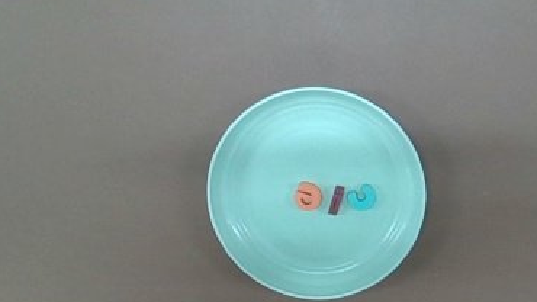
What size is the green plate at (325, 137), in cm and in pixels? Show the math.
Physical size: about 19.6 cm
Edge pixels: (240, 116), (393, 269)
Apparent size = sqrt((393 - 240)^2 + (269 - 116)^2) = 216 px
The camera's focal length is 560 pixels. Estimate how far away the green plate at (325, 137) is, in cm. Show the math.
Depth = focal length * physical size / apparent size = 560 * 19.6 / 216 = 50.8 cm
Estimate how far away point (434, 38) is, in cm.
49.2
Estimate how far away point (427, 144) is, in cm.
51.6
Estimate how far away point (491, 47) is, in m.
0.49
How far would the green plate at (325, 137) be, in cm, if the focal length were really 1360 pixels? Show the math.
Depth = focal length * physical size / apparent size = 1360 * 19.6 / 216 = 123.4 cm
